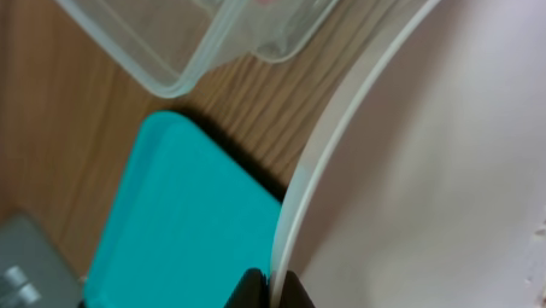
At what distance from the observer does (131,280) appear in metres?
0.491

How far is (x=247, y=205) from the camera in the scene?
1.087ft

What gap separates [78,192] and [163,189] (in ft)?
0.544

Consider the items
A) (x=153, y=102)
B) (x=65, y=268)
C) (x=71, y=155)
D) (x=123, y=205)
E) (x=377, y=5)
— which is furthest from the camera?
(x=65, y=268)

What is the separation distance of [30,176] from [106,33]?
1.456 feet

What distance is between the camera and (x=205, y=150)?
33.2cm

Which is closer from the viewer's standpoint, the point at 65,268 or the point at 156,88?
the point at 156,88

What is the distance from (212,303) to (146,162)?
165 mm

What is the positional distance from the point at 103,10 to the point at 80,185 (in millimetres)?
334

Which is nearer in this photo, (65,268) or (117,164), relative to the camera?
(117,164)

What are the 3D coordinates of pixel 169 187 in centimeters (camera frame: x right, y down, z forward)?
(-10.1, 3.3, 37.9)

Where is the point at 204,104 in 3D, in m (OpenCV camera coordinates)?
(-0.056, -0.040, 0.318)

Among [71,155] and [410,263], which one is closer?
[410,263]

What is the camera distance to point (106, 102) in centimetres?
38.5

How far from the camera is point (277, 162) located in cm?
30.0

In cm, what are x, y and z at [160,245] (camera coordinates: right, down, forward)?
(-12.2, 9.9, 42.5)

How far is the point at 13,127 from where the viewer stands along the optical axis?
511 millimetres

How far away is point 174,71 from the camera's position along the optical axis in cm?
19.2

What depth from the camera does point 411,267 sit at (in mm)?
119

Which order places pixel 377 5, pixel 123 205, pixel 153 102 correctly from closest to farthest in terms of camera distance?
1. pixel 377 5
2. pixel 153 102
3. pixel 123 205

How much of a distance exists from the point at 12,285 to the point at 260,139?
1.511 feet

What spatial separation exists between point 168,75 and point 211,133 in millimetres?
139

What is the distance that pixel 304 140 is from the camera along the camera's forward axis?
28.0cm
